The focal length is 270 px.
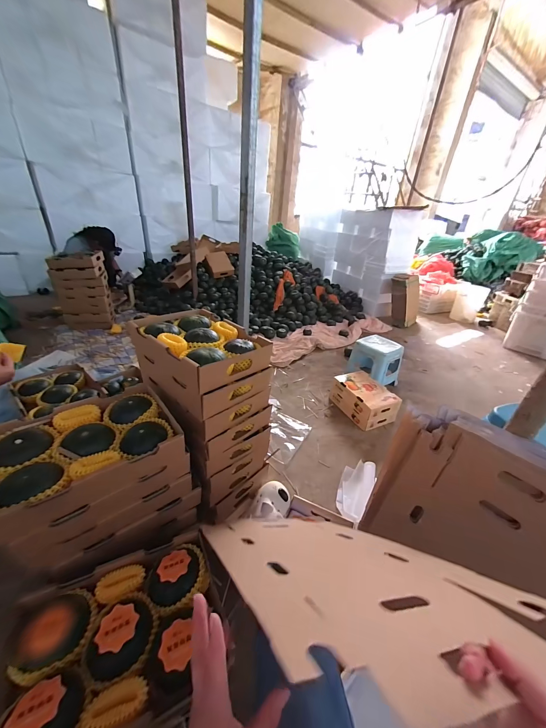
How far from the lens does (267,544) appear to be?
488 mm

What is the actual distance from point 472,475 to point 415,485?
124mm

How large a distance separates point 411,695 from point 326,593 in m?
0.127

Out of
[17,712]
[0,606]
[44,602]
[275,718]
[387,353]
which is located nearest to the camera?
[275,718]

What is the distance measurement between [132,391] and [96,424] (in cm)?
12.7

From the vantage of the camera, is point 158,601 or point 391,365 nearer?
point 158,601

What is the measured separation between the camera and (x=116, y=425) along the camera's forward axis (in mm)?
593

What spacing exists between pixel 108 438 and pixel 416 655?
0.597m

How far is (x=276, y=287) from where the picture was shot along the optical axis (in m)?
2.714

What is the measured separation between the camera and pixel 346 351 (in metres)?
2.100

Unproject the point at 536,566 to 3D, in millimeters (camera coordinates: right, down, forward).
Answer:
(478, 368, 485)

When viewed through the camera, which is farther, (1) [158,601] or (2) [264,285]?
(2) [264,285]

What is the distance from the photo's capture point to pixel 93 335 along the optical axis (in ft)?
7.484

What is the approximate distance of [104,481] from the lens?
48.4 cm

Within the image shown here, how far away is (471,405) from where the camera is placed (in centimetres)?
178.4

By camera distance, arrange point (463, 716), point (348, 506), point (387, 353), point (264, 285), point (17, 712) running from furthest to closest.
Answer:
point (264, 285)
point (387, 353)
point (348, 506)
point (17, 712)
point (463, 716)

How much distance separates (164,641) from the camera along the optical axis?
42.4cm

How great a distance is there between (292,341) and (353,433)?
3.431 feet

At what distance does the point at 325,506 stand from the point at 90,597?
29.44 inches

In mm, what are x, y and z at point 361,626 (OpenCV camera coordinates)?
(89, 262, 267)

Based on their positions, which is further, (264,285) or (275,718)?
(264,285)

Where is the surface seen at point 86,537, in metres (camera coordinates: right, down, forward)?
(-0.363, 0.338, 0.520)

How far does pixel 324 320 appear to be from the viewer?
269.9 cm
